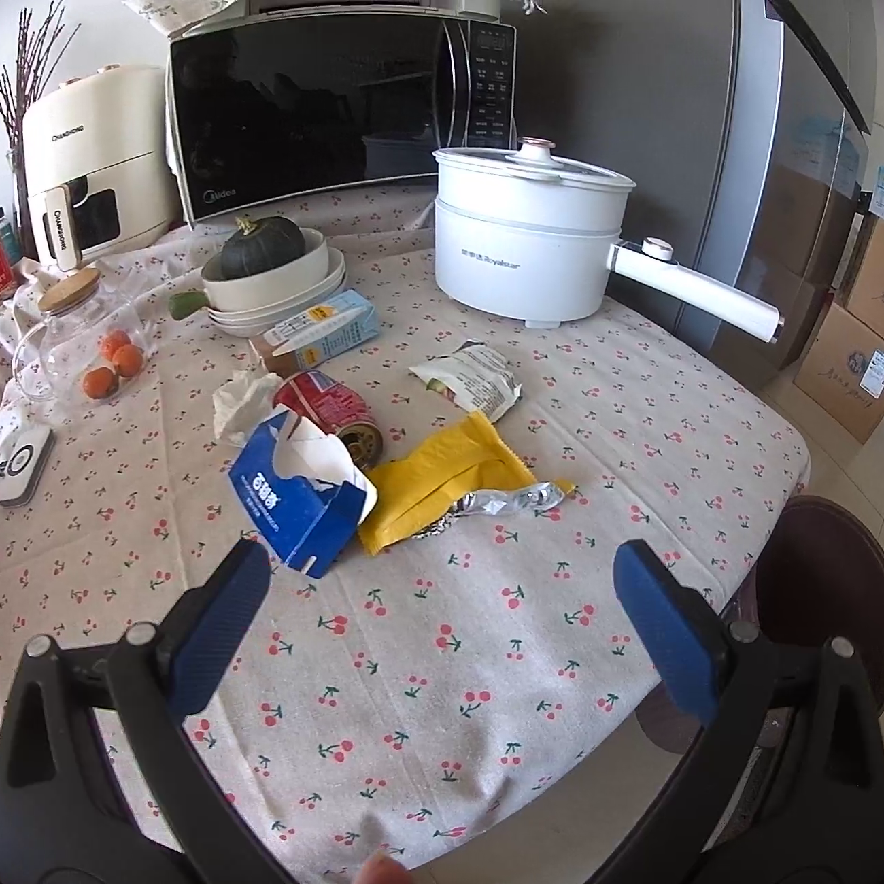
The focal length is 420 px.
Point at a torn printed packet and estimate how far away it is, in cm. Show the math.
Position in the image: (472, 383)
Opposite edges: (440, 357), (517, 401)
Apparent span = √((517 − 440)² + (401 − 357)²) = 89 px
True span ≈ 7.6 cm
Distance = focal length × true span ÷ apparent span = 420 × 7.6 ÷ 89 = 35.9 cm
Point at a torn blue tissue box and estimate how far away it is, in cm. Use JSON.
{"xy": [301, 494], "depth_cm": 23.2}
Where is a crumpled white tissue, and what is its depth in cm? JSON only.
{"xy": [240, 402], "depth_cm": 30.5}
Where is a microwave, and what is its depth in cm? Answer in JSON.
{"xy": [335, 116], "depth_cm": 39.1}
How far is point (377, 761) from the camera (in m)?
0.158
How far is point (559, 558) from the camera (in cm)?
23.9
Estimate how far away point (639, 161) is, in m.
0.488
